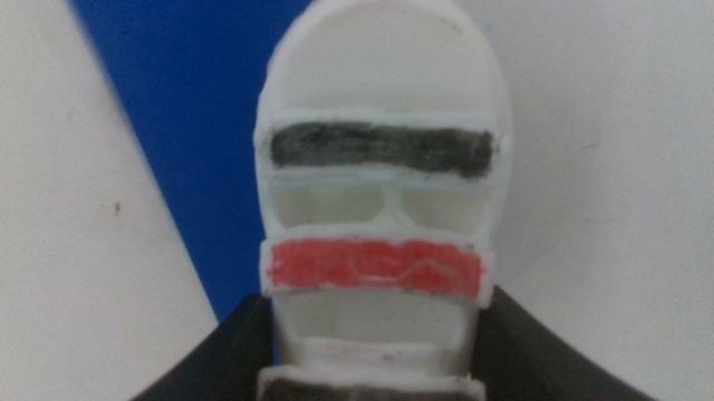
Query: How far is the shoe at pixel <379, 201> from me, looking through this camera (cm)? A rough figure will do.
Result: 11 centimeters
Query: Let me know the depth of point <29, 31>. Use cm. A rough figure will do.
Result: 14 centimeters
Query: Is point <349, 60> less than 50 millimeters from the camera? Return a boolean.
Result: false
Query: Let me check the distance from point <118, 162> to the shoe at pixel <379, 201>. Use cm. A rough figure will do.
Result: 10 centimeters
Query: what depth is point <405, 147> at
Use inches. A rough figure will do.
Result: 4 inches
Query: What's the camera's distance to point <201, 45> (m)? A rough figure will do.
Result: 0.14 meters
